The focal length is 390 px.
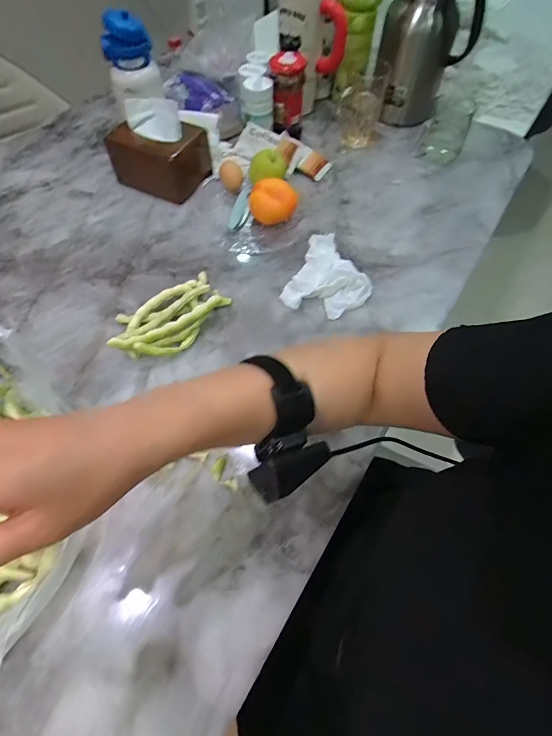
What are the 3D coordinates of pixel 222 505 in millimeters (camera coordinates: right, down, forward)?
(-58, 149, 421)

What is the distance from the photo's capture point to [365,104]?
0.743 metres

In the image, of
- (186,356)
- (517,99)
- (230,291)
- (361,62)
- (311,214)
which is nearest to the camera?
(186,356)

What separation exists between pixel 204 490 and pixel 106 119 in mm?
810

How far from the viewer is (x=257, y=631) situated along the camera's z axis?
0.364 metres

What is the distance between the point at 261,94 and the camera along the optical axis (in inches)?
26.62

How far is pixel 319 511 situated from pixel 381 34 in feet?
2.821

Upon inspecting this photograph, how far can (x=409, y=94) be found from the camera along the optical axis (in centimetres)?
78.1

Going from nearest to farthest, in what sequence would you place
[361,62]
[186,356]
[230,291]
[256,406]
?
[256,406] < [186,356] < [230,291] < [361,62]

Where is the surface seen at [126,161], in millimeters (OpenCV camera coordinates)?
(-254, -351, 658)

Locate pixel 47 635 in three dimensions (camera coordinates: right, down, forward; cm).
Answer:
(-21.6, 25.3, 36.6)

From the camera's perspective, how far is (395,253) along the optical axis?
2.073 ft

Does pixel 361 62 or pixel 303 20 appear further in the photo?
pixel 361 62

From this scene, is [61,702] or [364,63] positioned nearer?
[61,702]

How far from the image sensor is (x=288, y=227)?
656 millimetres

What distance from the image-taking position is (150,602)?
377 millimetres

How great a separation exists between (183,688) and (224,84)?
0.964 m

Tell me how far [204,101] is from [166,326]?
1.662 feet

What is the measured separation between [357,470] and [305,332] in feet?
0.650

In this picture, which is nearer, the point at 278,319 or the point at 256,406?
the point at 256,406

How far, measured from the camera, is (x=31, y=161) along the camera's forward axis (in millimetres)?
748

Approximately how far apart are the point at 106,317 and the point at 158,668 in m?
0.422

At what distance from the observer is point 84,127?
81.7cm
